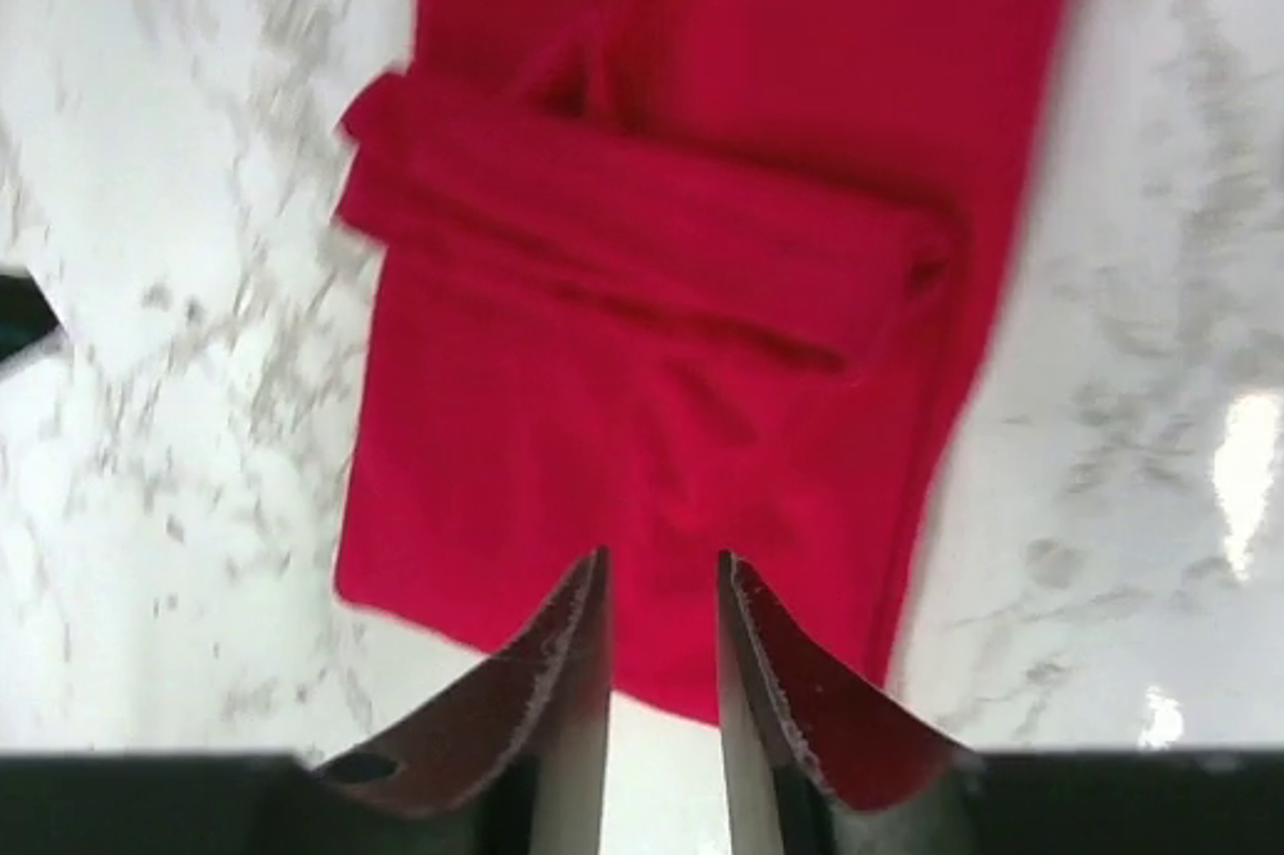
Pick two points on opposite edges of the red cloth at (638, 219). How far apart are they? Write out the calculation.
Real size ≈ 16.6 cm
Edge pixels: (358, 151), (996, 306)
Size in the image = √((996 − 358)² + (306 − 151)²) = 657 px
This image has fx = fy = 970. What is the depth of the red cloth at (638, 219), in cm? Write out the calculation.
Depth = focal length × real size ÷ size in the image = 970 × 16.6 ÷ 657 = 24.5 cm
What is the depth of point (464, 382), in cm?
27.8
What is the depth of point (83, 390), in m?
0.385
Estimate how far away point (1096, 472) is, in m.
0.236
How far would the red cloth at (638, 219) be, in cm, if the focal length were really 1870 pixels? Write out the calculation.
Depth = focal length × real size ÷ size in the image = 1870 × 16.6 ÷ 657 = 47.2 cm
